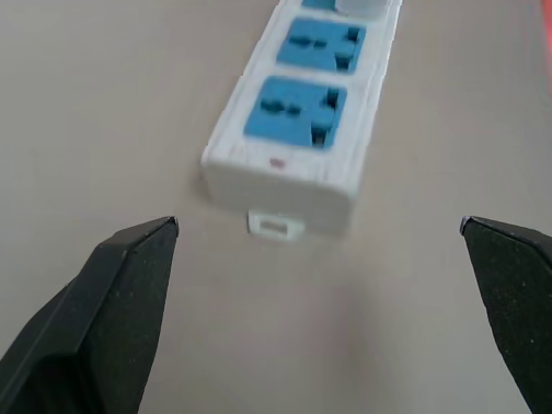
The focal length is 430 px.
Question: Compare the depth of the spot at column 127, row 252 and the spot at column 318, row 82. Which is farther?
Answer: the spot at column 318, row 82

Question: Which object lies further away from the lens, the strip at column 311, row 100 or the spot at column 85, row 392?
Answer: the strip at column 311, row 100

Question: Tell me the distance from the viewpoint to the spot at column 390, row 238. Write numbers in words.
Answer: sixteen centimetres

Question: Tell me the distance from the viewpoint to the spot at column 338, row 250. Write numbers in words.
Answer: sixteen centimetres

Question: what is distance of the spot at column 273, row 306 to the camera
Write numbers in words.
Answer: fifteen centimetres

